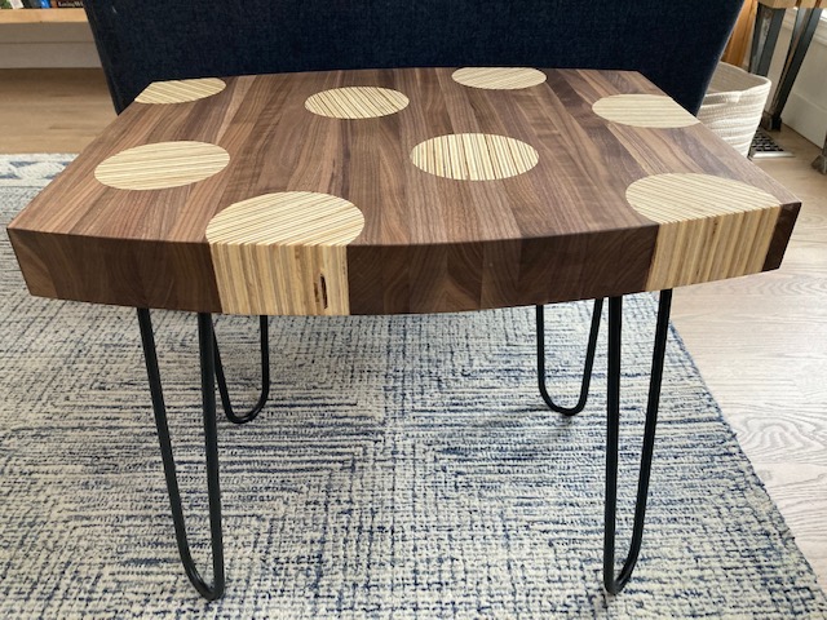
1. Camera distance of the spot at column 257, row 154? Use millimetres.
~1293mm.
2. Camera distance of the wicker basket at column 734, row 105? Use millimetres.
~2432mm.
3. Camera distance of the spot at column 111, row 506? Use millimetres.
~1709mm.
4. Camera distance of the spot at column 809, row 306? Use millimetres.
~2325mm.
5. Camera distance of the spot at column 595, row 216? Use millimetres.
~1138mm.
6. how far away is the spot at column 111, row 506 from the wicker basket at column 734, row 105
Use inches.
~64.8in.
